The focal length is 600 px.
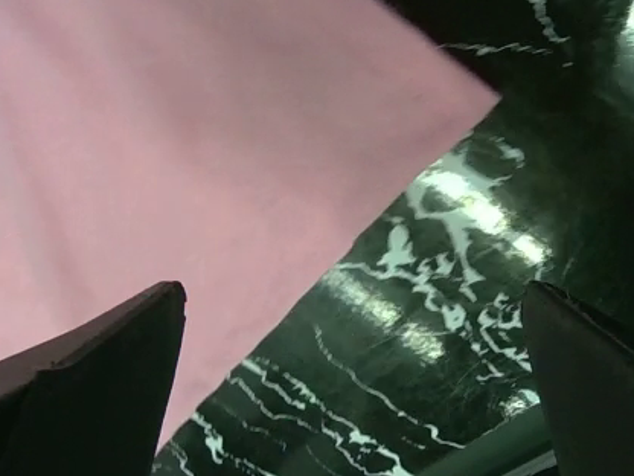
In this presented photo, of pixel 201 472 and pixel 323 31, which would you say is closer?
pixel 323 31

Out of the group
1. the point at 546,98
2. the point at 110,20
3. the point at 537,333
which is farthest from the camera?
the point at 110,20

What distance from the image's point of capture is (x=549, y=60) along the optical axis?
16.2 centimetres

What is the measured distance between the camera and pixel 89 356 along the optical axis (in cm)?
10.2

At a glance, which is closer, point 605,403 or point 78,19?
point 605,403

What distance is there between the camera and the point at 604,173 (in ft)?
0.575

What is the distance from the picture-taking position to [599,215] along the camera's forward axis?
183 mm

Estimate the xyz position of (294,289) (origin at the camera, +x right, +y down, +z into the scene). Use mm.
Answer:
(-8, 20, 236)

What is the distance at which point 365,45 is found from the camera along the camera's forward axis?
0.571 ft

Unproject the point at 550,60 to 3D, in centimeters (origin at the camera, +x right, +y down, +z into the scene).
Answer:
(6.6, -5.0, 16.2)

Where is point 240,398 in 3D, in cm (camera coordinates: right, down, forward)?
(-3.6, 7.5, 28.4)

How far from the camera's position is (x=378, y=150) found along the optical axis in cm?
19.2

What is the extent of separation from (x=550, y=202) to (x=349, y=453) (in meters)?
0.163

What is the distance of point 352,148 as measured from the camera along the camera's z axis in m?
0.195

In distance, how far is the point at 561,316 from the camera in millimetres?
120

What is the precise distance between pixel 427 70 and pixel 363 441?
0.178m

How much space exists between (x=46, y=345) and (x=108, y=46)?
125mm

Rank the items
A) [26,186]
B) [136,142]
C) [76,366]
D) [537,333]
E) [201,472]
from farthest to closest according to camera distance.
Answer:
[201,472], [26,186], [136,142], [537,333], [76,366]

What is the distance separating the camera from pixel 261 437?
296mm

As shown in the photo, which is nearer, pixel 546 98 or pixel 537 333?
pixel 537 333

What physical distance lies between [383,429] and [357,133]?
144mm

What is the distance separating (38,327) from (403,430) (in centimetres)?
17.9

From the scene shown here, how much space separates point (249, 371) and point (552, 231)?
14.8 cm
